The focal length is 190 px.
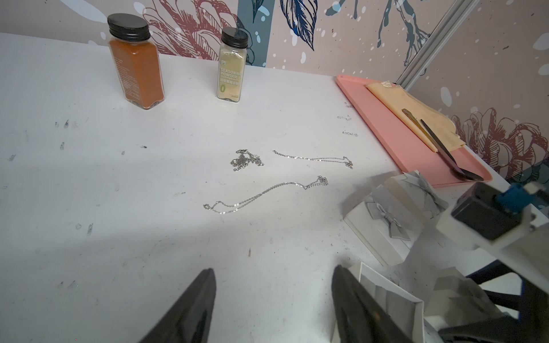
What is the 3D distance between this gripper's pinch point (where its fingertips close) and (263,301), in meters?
0.121

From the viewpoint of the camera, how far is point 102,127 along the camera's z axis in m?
0.261

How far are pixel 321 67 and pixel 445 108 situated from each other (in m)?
0.449

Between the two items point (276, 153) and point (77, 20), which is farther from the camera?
point (77, 20)

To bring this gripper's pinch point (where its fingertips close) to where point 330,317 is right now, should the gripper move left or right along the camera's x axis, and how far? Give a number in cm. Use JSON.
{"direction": "right", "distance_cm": 5.9}

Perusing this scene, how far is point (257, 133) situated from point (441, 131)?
1.650 ft

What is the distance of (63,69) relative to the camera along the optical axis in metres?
0.308

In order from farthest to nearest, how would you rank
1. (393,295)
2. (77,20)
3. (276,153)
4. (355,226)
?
(77,20)
(276,153)
(355,226)
(393,295)

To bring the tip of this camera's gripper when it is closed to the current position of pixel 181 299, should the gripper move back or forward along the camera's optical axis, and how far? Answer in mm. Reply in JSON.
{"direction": "back", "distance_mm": 23}

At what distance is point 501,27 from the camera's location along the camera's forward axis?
1.703 ft

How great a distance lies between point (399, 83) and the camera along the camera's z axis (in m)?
0.759

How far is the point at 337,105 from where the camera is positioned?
19.17 inches

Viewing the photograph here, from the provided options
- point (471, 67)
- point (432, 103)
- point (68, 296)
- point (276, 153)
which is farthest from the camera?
point (432, 103)

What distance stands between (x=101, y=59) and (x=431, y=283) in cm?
61.9

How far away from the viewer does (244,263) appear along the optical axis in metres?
0.207

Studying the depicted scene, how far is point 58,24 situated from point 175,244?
17.98 inches

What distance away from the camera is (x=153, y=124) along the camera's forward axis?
0.289 metres

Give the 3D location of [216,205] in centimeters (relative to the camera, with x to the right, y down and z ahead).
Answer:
(-7.0, 4.4, 23.9)

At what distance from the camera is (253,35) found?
1.560ft

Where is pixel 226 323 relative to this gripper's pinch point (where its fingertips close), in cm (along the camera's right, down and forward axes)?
(-4.2, 8.1, 7.8)

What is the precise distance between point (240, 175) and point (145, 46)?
20.2 centimetres

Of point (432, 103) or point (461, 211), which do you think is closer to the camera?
point (461, 211)

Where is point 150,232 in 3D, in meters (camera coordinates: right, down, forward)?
(-0.128, 0.063, 0.201)

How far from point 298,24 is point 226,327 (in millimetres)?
587

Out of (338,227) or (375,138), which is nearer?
(338,227)

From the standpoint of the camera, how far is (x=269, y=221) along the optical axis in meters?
0.245

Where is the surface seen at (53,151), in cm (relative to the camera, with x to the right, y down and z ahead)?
(-25.7, -1.7, 22.4)
